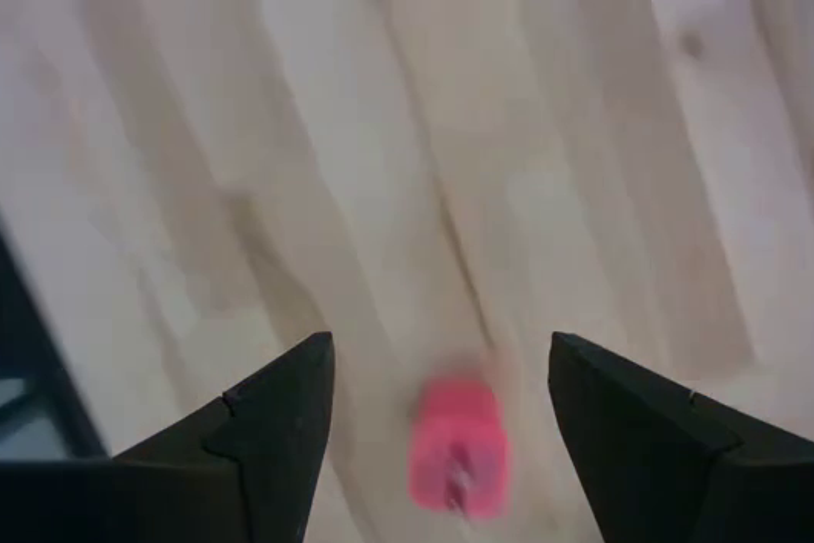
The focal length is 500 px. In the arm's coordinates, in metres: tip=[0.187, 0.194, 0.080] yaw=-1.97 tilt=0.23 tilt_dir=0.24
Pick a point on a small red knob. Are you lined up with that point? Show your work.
Small red knob: pixel (456, 442)
Spot straight below the gripper: (463, 281)
Gap right in the picture: about -0.001 m
Gap up in the picture: about -0.052 m
Picture right, in the arm's axes = (cos(yaw), sin(yaw)) = (cos(-1.97), sin(-1.97)) = (-0.389, -0.921)
Picture up, in the arm's axes = (-sin(yaw), cos(yaw)) = (0.921, -0.389)
Move = gap right * picture right + gap up * picture up = -0.001 * (-0.389, -0.921) + (-0.052) * (0.921, -0.389) = (-0.048, 0.021) m
Goal = tip + move = (0.187, 0.194) + (-0.048, 0.021) = (0.139, 0.215) m
Length of the move = sqrt((-0.048)^2 + 0.021^2) = 0.052 m
Lined up (within 0.02 m)? 0.052 >= 0.02, so no
